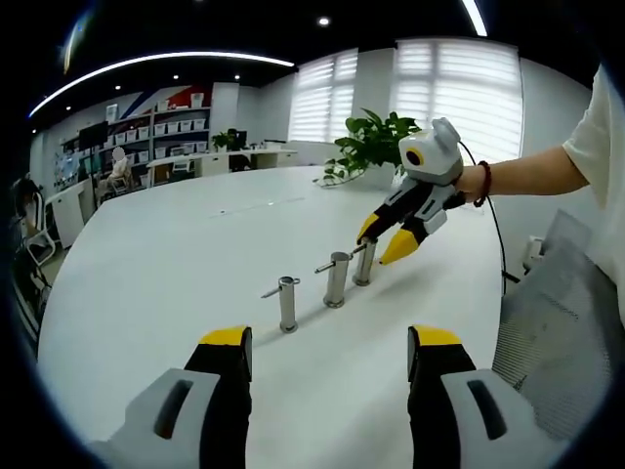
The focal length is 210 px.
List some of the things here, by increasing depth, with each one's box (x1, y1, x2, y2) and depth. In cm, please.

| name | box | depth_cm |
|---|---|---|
| dark red bracelet | [474, 160, 492, 207] | 21.6 |
| green potted plant | [323, 108, 421, 185] | 76.7 |
| white window blind | [288, 50, 357, 142] | 309.8 |
| white storage bin | [190, 93, 204, 108] | 334.1 |
| white storage bin | [184, 143, 195, 154] | 376.1 |

